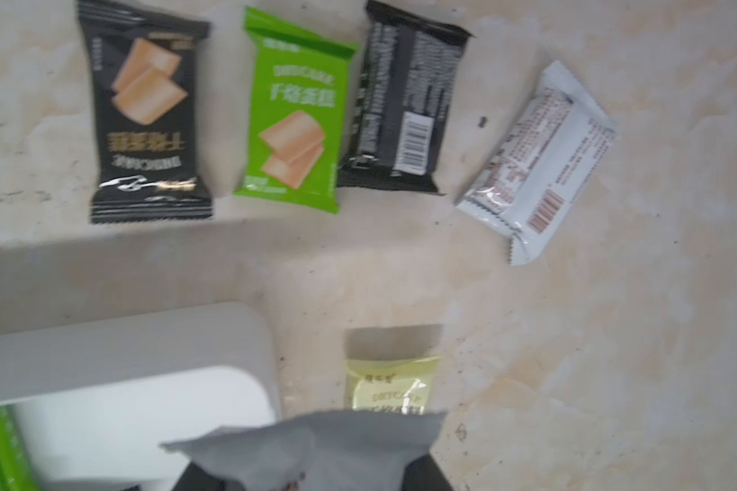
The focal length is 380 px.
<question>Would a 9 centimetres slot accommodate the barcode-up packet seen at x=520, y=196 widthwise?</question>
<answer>yep</answer>
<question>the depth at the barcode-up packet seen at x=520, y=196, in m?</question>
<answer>approximately 0.193 metres</answer>
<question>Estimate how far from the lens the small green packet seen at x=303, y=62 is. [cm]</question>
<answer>approximately 17.0 centimetres</answer>
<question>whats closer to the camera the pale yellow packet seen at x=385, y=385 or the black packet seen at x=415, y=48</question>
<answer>the black packet</answer>
